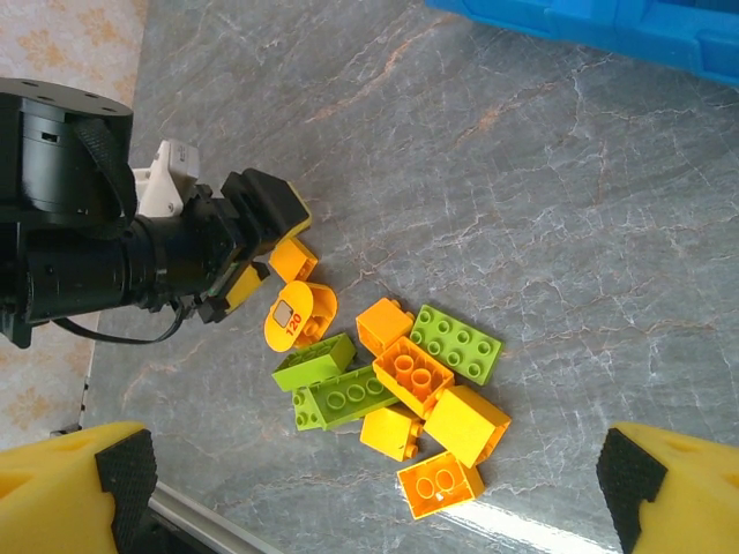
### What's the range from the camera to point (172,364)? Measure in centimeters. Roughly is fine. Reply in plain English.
The distance between the lens and point (172,364) is 51 centimeters.

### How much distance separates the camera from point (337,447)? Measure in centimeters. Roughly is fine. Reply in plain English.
Seen from the camera, point (337,447) lies at a depth of 37 centimeters.

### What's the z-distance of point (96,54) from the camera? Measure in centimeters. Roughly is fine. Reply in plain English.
From the lens, point (96,54) is about 68 centimeters away.

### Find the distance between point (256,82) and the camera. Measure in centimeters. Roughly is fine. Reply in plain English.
Point (256,82) is at a depth of 49 centimeters.

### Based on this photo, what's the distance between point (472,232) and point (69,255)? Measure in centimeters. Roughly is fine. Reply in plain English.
A straight line from point (472,232) to point (69,255) would be 25 centimeters long.

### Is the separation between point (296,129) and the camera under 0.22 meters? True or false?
false

